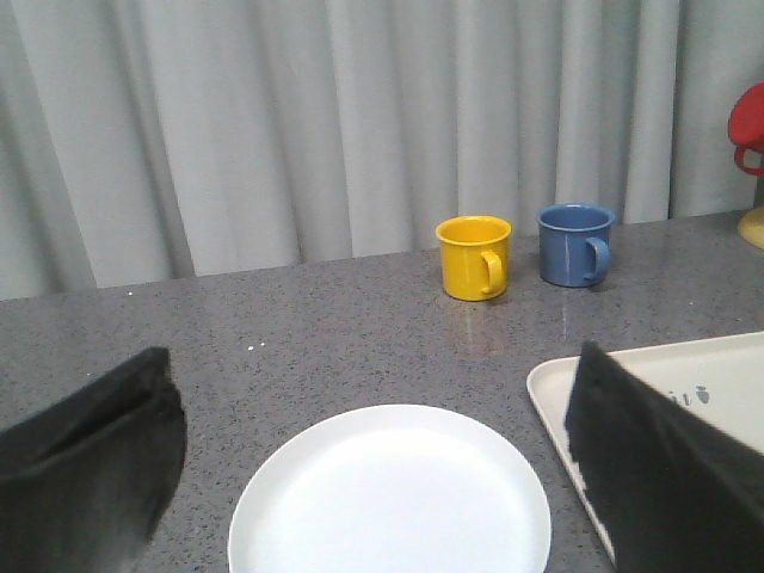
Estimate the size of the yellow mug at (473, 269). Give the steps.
True span ~ 9.4 cm
Edges: (473, 215), (473, 300)
Span in pixels = 300 - 215 = 85 px
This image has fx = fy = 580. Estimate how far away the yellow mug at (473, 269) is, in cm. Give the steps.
Depth = focal length * true span / span in pixels = 580 * 9.4 / 85 = 64.1 cm
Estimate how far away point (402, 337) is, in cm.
55.3
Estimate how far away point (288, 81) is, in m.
0.66
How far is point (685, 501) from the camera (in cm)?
7.3
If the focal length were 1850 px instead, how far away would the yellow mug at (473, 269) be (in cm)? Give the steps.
Depth = focal length * true span / span in pixels = 1850 * 9.4 / 85 = 204.6 cm
